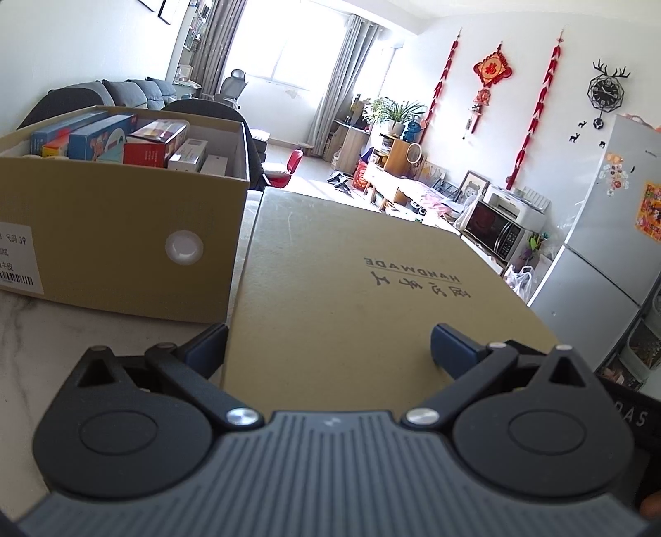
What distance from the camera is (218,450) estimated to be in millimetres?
49

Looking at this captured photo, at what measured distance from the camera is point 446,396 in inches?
2.72

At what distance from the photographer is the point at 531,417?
5.3cm

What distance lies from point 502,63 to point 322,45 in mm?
2872

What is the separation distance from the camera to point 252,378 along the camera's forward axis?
105 mm

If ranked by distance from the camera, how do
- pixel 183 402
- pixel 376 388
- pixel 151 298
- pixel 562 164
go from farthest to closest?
pixel 562 164, pixel 151 298, pixel 376 388, pixel 183 402

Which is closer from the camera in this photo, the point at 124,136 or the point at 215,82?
the point at 124,136

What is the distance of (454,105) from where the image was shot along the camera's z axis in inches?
105.79

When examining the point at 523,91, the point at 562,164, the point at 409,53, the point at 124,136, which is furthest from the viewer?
the point at 409,53

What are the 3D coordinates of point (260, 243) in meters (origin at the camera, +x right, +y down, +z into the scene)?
(-0.045, -0.007, 0.190)

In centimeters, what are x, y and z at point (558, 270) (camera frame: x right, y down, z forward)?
(107.0, 7.5, 117.2)

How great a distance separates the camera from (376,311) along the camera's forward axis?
0.531ft

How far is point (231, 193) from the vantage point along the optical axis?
6.73 inches

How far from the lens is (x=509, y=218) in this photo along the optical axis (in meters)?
1.733

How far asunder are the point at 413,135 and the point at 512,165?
137.1 centimetres

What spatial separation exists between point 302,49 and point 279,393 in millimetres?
4926

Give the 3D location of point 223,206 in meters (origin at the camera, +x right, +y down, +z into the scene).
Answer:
(-0.064, -0.029, 0.174)

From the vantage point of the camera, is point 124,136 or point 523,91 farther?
point 523,91

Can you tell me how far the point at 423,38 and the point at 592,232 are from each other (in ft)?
11.236

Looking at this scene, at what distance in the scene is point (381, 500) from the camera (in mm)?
39

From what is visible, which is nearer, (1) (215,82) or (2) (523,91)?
(2) (523,91)

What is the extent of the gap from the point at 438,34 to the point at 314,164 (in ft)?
8.294

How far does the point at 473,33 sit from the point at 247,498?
365.5 centimetres
